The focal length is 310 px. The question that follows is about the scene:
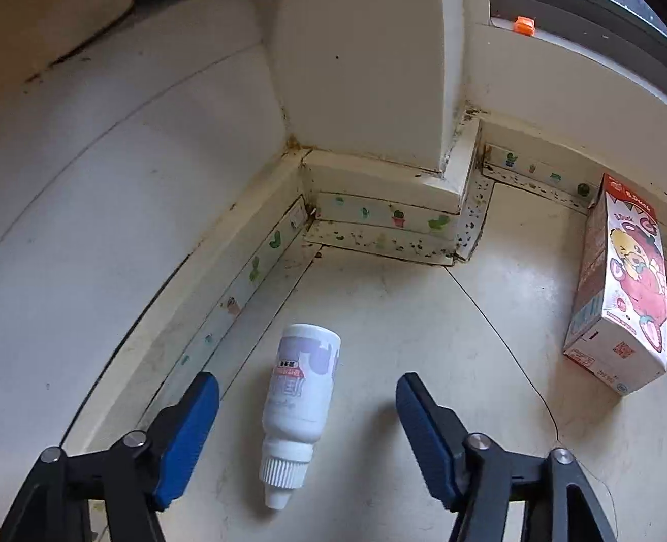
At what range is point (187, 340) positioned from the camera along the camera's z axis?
125 millimetres

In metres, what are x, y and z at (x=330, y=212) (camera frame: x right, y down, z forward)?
(-0.001, -0.034, 0.182)

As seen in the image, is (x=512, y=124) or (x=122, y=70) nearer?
(x=122, y=70)

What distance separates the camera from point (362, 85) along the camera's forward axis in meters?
0.13

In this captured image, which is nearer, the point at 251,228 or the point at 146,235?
the point at 146,235

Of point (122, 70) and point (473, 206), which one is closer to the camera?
point (122, 70)

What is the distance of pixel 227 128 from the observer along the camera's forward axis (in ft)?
0.42

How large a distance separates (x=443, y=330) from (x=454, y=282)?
1.15 inches

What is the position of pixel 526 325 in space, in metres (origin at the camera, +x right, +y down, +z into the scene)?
(0.098, 0.025, 0.135)

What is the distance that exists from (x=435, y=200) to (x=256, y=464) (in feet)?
0.48

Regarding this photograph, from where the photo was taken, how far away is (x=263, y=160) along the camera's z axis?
159mm

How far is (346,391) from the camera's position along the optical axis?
12.7 centimetres

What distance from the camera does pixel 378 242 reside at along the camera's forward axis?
173mm

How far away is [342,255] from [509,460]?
0.435ft

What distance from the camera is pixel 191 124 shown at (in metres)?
0.11

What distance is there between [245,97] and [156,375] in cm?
13.3

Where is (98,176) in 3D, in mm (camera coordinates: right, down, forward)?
(-77, -34, 80)

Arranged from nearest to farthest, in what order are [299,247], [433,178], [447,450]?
[447,450]
[433,178]
[299,247]

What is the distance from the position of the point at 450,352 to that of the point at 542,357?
5.0cm

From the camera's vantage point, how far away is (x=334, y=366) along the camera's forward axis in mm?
110

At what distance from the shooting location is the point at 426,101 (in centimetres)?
12.2

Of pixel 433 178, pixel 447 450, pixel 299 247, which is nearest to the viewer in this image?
pixel 447 450

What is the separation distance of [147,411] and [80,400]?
0.03 metres
